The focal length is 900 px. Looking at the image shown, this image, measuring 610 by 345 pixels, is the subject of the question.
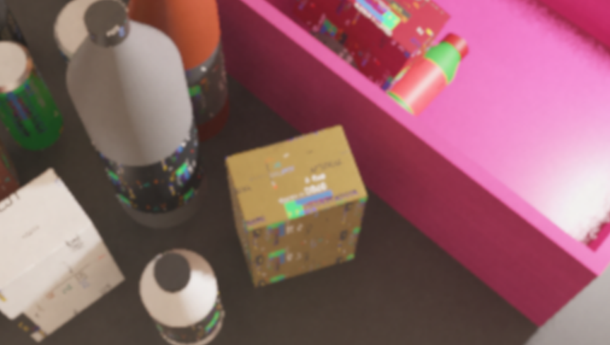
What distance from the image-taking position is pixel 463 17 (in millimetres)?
962

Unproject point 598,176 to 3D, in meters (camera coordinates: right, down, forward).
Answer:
(0.285, 0.003, 0.894)

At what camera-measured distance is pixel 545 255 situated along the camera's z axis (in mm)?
720

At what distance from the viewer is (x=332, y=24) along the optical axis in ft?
2.79

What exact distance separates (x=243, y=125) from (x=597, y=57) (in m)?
0.37

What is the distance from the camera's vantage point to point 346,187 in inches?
27.96

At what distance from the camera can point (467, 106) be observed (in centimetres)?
92.1

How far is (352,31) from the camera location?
2.739ft

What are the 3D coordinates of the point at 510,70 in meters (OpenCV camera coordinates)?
(0.211, -0.106, 0.938)

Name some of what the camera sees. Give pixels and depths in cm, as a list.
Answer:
- bottle [139,115]: 65.1 cm
- can [17,94]: 78.8 cm
- box [38,257]: 69.1 cm

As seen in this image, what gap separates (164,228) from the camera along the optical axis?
86.8cm

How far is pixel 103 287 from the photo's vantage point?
2.714 feet
